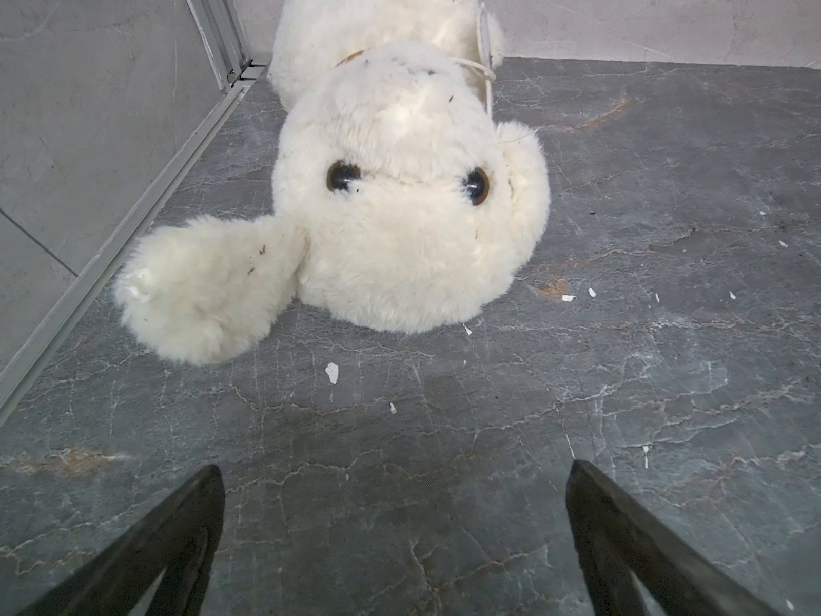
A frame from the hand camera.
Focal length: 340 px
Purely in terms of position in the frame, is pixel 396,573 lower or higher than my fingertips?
In the frame, pixel 396,573 appears lower than the fingertips.
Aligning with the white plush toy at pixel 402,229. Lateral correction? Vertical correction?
The move is 2 mm to the right and 51 mm up.
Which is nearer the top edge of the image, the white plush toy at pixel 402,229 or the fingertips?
The white plush toy at pixel 402,229 is nearer the top of the image than the fingertips.
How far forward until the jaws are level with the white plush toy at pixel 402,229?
Around 67 mm forward.
